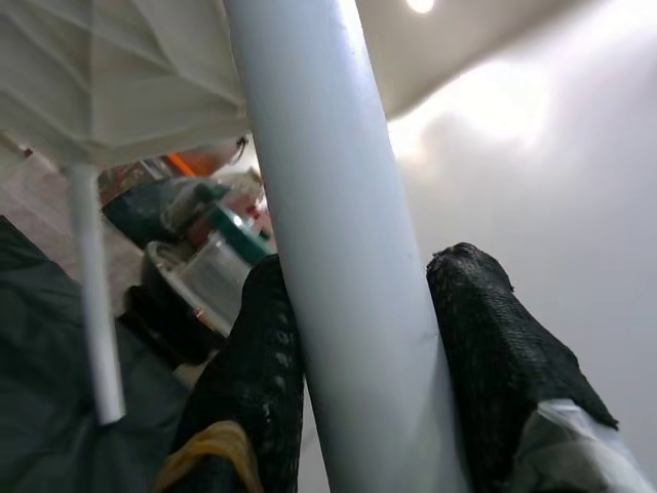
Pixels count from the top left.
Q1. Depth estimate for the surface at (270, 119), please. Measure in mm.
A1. 79 millimetres.

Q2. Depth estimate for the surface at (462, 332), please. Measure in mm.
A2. 68 millimetres.

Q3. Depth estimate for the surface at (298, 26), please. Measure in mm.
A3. 76 millimetres.

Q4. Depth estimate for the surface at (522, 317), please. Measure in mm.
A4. 64 millimetres.

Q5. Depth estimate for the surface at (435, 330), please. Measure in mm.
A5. 75 millimetres.

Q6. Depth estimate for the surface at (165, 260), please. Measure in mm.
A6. 1051 millimetres.

